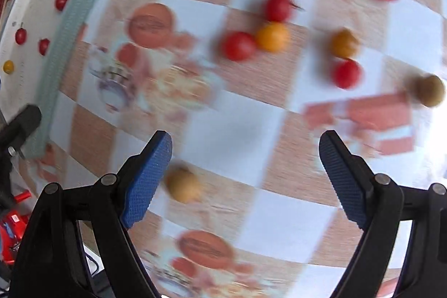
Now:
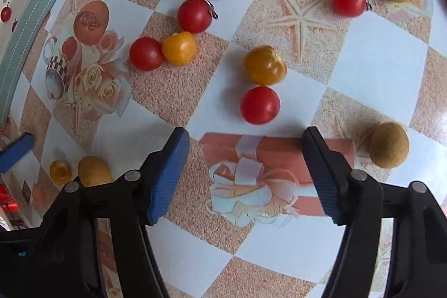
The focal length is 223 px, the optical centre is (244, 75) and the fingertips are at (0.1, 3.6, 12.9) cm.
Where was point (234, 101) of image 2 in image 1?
[324, 75]
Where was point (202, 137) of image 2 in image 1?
[301, 110]
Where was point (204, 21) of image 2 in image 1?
[288, 12]
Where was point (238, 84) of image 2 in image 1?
[323, 61]
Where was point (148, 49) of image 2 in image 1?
[241, 42]
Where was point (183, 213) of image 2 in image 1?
[291, 181]
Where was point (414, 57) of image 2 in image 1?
[434, 26]
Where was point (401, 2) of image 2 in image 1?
out of view
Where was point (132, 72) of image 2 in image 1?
[220, 66]
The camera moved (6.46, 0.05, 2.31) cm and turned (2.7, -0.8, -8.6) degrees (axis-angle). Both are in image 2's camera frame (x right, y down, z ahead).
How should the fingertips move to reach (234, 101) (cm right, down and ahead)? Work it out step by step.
In image 1: (324, 75)
Lens distortion: small
Without the rotation = (324, 75) rotated by (-2.7, 0.8, 8.6) degrees = (326, 98)
Disparity in x = 326 - 234 = 92 px
Pixels from centre = 326 - 244 = 82 px
Depth = (focal length · move right - pixels from centre · move ahead) / disparity = (223 · 6.46 - 82 · 2.31) / 92 = (1440.58 - 189.42) / 92 = 1251.16 / 92 = 13.6 cm
Right of the camera = (x - centre x) · depth / focal length = (234 - 244) · 13.6 / 223 = -0.6 cm
Down from the camera = (y - centre y) · depth / focal length = (101 - 75) · 13.6 / 223 = 1.6 cm
From the fingertips = (right, down, depth) - fingertips = (-0.6, 1.6, 13.6) - (0.1, 3.6, 12.9) = (-0.7, -2.0, 0.7) cm
Would closing now pinch that exact spot? no
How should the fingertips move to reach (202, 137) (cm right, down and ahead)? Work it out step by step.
In image 1: (301, 110)
Lens distortion: small
Without the rotation = (301, 110) rotated by (-2.7, 0.8, 8.6) degrees = (298, 129)
Disparity in x = 298 - 202 = 96 px
Pixels from centre = 298 - 244 = 54 px
Depth = (focal length · move right - pixels from centre · move ahead) / disparity = (223 · 6.46 - 54 · 2.31) / 96 = (1440.58 - 124.74) / 96 = 1315.84 / 96 = 13.7 cm
Right of the camera ≈ -2.7 cm
Down from the camera ≈ 4.0 cm
From the fingertips = (right, down, depth) - fingertips = (-2.7, 4.0, 13.7) - (0.1, 3.6, 12.9) = (-2.8, 0.4, 0.8) cm
Would closing now pinch that exact spot? maybe
